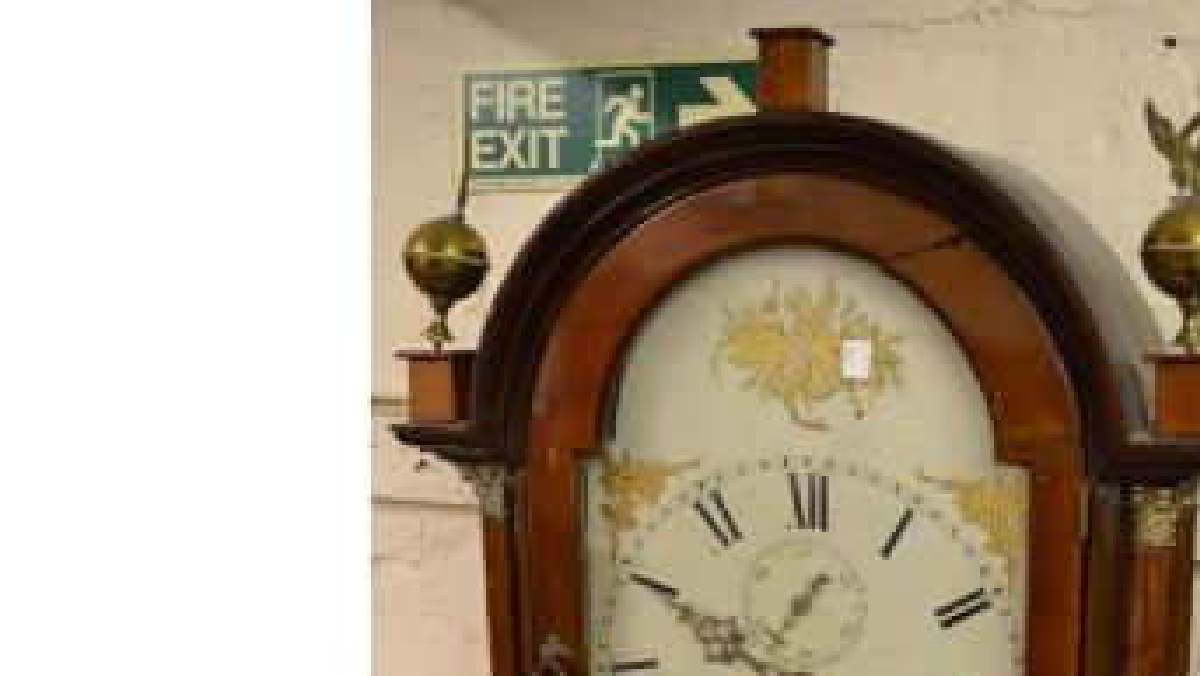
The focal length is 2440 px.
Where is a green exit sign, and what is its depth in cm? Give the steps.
Location: (589, 117)
Endpoints: (467, 141), (753, 82)
Span in the image = √((753 − 467)² + (141 − 82)²) = 292 px
True span ≈ 25.4 cm
Distance = focal length × true span ÷ span in the image = 2440 × 25.4 ÷ 292 = 212.2 cm
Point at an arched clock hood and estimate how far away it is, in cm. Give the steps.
Location: (865, 155)
Endpoints: (523, 253), (1124, 274)
Span in the image = √((1124 − 523)² + (274 − 253)²) = 601 px
True span ≈ 40.2 cm
Distance = focal length × true span ÷ span in the image = 2440 × 40.2 ÷ 601 = 163.2 cm
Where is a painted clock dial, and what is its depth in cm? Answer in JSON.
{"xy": [809, 611], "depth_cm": 171.2}
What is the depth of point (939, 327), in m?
1.64
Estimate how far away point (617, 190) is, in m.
1.68
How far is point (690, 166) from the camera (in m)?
1.66
